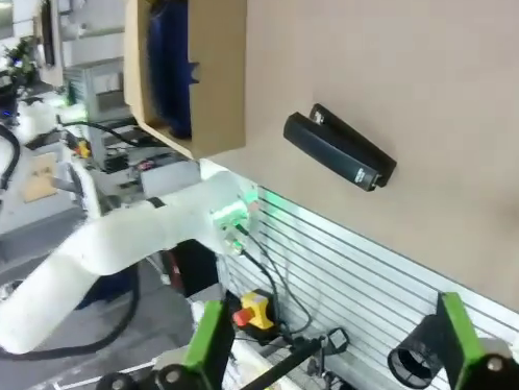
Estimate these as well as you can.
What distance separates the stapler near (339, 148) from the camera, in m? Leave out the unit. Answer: 0.362
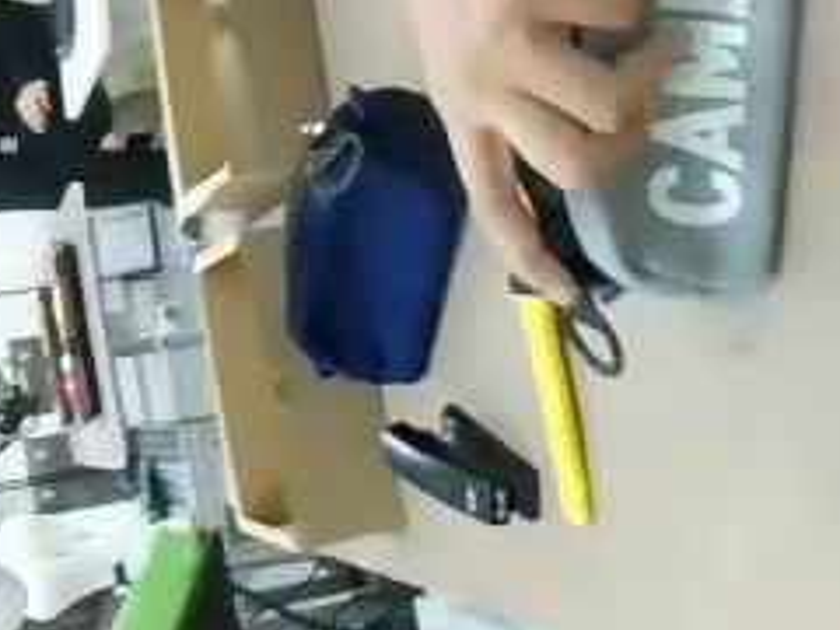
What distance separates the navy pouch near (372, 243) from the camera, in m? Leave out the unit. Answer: 0.750
